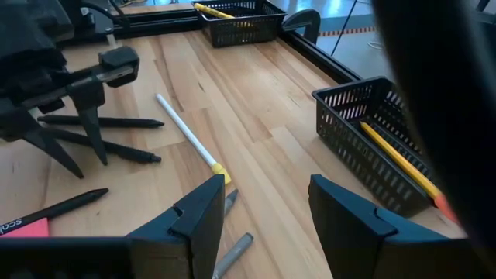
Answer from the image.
how far to strafe and how far to raise or lower to aim at the pink eraser at (35,229)
Use centimeters. Use signs: + is right and down.
[-17.6, 7.8]
How far does the arm still need to advance before the fingertips are even with the yellow pencil at (407,167)? Use centimeters.
9.6
The yellow pencil at (407,167), left of the hand or right of it?
right
How far is it, along the gripper's heading, from the fingertips to the pink eraser at (35,229)? Use centimeters.
6.2
